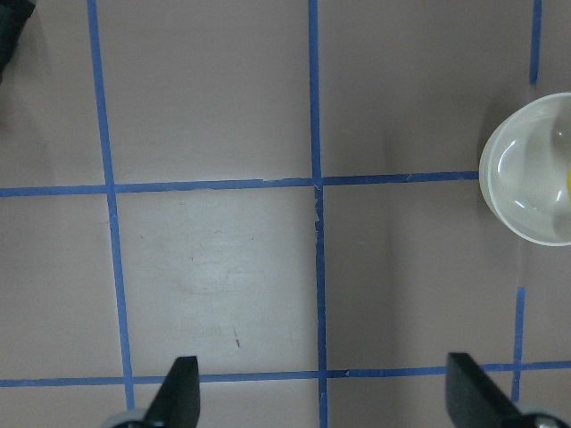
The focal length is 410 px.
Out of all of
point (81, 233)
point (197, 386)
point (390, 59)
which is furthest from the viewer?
point (81, 233)

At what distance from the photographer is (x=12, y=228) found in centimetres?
48.7

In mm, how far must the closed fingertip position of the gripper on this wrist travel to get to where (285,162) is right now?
337

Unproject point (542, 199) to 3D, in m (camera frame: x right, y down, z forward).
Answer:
(0.297, -0.019, 0.481)

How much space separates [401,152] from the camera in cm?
47.3

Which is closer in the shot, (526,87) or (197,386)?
(197,386)

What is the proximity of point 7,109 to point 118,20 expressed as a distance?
16.2 cm

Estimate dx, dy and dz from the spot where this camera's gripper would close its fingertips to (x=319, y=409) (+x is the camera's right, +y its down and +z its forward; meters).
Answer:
(0.028, 0.188, 0.362)

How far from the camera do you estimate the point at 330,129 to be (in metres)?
0.469

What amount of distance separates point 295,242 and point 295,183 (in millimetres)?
71

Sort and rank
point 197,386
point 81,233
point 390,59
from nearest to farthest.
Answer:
point 197,386, point 390,59, point 81,233

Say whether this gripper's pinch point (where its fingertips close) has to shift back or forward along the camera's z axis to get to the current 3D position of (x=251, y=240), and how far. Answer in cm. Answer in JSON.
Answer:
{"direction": "forward", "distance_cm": 32.9}

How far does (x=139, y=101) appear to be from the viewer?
46.5 cm

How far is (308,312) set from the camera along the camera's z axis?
50.3cm

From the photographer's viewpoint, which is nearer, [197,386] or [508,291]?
[197,386]

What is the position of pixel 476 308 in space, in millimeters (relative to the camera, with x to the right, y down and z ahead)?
(229, 112, 501)

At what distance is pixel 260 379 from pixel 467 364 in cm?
42.3

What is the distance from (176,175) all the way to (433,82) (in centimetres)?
30.8

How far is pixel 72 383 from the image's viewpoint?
1.698 ft

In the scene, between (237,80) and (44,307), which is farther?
(44,307)

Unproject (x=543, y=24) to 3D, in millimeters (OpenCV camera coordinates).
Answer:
(281, -210, 452)

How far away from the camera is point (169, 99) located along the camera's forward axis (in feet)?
1.524

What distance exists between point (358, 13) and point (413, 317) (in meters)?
0.357

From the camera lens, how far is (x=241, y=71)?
18.10 inches

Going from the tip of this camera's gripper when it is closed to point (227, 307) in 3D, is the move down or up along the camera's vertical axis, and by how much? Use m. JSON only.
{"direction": "down", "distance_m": 0.054}

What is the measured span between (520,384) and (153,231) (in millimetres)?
491

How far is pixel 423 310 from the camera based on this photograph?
0.502 metres
